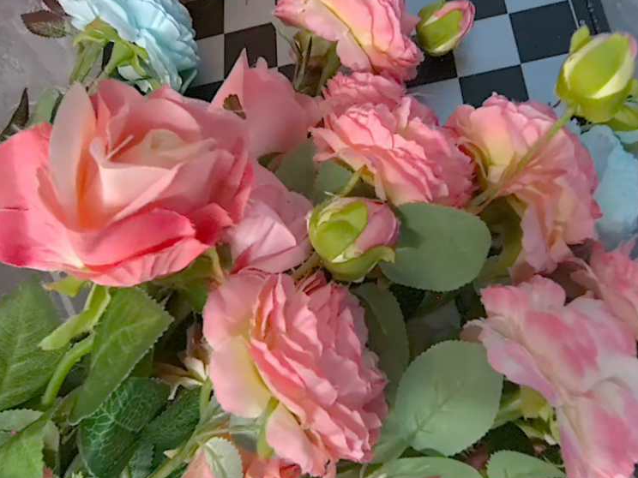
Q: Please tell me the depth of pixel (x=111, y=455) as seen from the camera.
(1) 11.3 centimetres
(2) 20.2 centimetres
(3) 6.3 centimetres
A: 2
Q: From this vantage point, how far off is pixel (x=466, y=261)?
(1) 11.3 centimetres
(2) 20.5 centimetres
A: 2
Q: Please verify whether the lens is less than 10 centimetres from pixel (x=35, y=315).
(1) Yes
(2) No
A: 2
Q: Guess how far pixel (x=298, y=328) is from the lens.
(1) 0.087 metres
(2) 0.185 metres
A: 2
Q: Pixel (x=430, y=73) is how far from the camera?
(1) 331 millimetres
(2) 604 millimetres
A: 1
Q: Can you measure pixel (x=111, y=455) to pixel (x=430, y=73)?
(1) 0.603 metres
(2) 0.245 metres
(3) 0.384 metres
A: 2
